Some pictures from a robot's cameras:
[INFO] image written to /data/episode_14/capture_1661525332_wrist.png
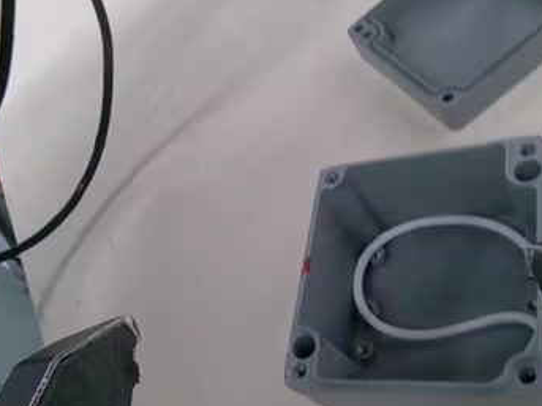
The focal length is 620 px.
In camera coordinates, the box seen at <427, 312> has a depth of 8in.
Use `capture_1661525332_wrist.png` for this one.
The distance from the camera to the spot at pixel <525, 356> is 6in.
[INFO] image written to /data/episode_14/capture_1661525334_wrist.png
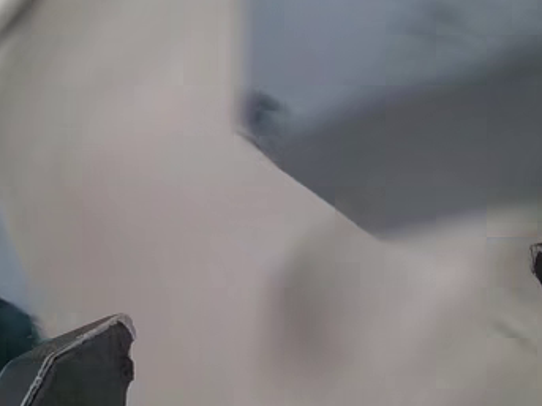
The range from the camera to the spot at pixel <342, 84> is 4in.
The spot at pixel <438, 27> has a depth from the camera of 4in.
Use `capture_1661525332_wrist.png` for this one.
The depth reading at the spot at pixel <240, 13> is 14in.
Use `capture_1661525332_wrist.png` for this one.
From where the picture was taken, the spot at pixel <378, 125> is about 11in away.
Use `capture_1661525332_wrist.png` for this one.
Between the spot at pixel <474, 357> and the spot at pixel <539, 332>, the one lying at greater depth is the spot at pixel <474, 357>.
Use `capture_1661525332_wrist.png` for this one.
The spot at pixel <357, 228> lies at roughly 8in from the camera.
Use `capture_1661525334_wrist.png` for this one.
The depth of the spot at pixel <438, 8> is 4in.
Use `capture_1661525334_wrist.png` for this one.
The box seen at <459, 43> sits 4in from the camera.
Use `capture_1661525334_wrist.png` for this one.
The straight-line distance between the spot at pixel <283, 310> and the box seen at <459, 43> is 3in.
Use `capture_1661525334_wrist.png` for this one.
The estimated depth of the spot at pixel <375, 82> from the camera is 4in.
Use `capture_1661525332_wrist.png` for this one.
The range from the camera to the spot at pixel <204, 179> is 12in.
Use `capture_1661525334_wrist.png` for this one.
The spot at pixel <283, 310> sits 6in from the camera.
